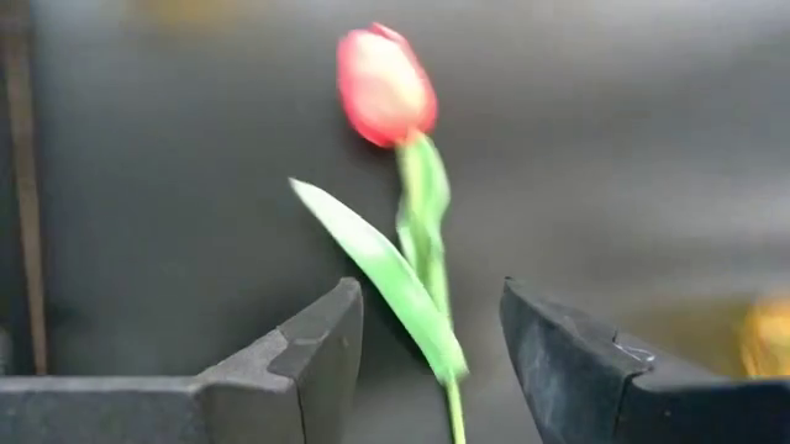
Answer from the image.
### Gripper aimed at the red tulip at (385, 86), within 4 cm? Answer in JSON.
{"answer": false}

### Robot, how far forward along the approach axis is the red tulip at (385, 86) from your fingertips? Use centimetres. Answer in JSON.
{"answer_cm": 7.3}

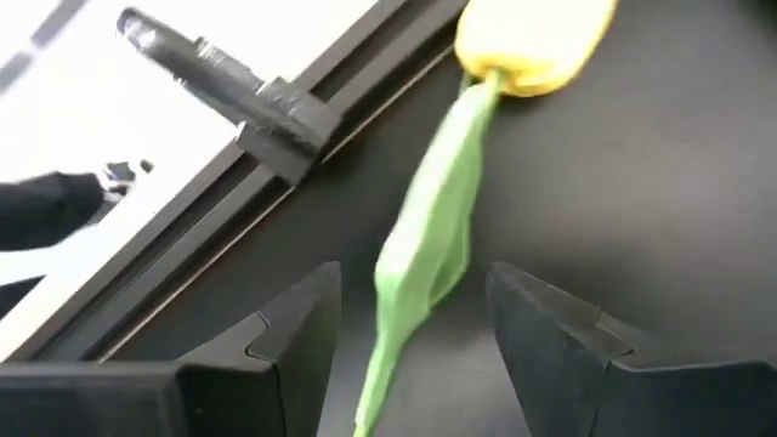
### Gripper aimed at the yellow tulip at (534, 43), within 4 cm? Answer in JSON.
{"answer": false}

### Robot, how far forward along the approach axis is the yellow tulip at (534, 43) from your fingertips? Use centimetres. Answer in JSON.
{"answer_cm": 2.0}

